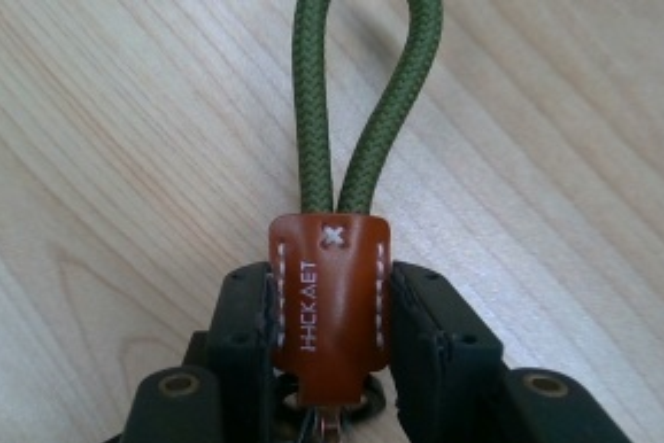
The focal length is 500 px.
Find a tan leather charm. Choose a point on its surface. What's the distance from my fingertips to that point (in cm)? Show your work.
Where the fingertips would meet: pixel (327, 313), depth ≈ 11.2 cm
Tan leather charm: pixel (327, 246), depth ≈ 8.4 cm
Forward = object depth - fingertip depth = 8.4 - 11.2 = -2.8 cm
Right of the fingertips ≈ -0.2 cm
Down from the fingertips ≈ -1.3 cm
Straight-line distance = sqrt(forward^2 + right^2 + down^2) = sqrt((-2.8)^2 + (-0.2)^2 + (-1.3)^2) = 3.1 cm
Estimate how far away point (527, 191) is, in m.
0.13
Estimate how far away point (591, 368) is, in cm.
12.6
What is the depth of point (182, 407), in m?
0.07
